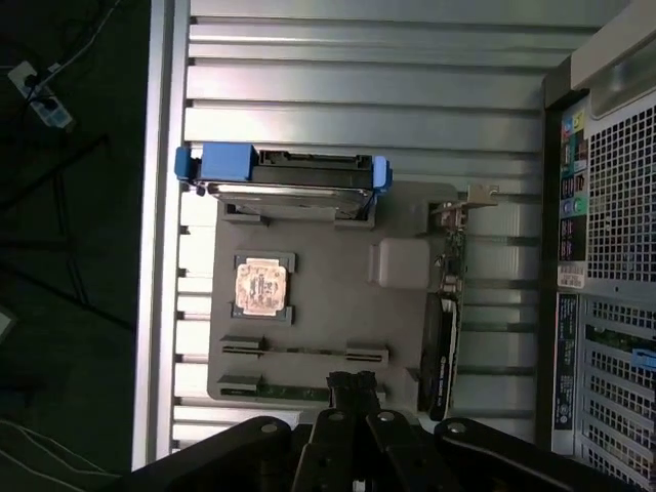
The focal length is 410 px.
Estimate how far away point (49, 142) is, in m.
1.26
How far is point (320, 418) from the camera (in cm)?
10.4
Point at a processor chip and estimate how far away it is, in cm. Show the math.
Position in the image: (260, 286)
Edges: (259, 314), (262, 258)
Apparent span = √((262 − 259)² + (314 − 258)²) = 56 px
Actual span ≈ 4.9 cm
Distance from the camera = focal length × actual span / apparent span = 410 × 4.9 / 56 = 35.9 cm
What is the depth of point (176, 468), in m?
0.08
